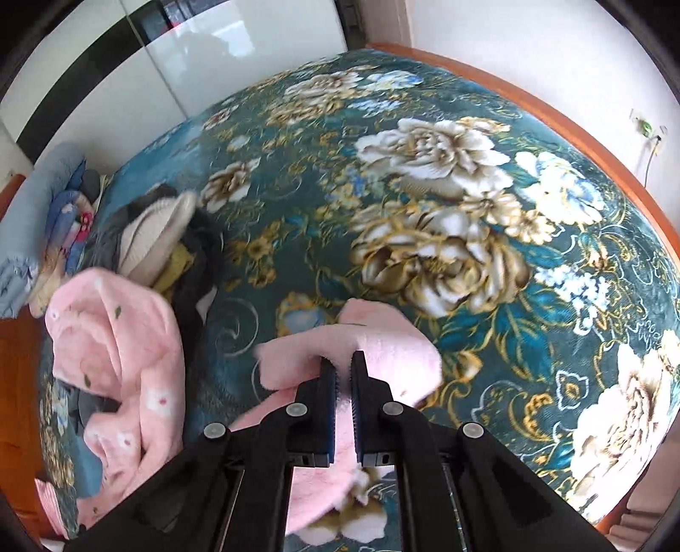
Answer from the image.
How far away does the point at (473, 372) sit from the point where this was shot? 23.1 cm.
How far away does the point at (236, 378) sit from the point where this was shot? 28.7 cm.
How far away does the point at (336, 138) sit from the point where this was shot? 45.7 cm.
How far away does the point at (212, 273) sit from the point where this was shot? 35.3 cm.
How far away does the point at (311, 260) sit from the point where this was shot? 33.8 cm.
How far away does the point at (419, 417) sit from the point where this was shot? 7.3 cm.
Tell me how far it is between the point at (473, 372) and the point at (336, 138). 46.6 cm.
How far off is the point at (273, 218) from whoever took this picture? 39.0 cm.
